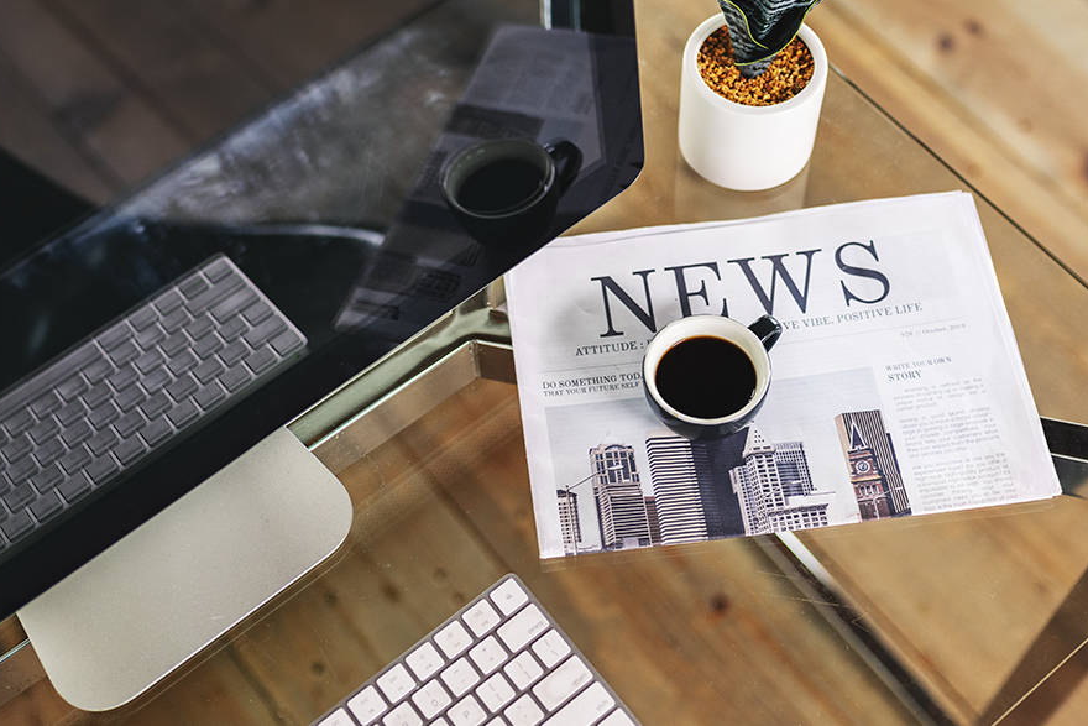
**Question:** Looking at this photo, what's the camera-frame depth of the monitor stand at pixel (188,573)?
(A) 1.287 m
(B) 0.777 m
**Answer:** (B)

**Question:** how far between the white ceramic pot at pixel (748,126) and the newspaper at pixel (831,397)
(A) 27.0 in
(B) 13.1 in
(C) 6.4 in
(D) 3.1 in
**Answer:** (C)

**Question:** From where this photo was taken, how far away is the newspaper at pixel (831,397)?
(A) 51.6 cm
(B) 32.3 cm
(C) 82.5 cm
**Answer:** (C)

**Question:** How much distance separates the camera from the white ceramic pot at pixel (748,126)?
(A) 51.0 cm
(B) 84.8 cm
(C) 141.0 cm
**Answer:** (B)

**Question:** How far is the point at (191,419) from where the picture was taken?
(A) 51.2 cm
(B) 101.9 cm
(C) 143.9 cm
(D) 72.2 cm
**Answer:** (D)

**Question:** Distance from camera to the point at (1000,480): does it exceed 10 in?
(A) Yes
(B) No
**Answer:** (A)

